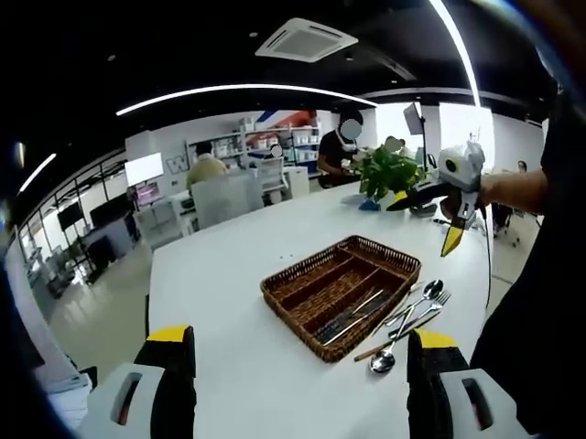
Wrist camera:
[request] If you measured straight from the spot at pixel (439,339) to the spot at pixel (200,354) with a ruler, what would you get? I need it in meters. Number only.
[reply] 0.421
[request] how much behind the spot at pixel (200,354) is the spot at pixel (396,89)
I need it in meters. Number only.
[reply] 2.921
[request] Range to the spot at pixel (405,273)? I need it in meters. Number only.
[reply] 0.480
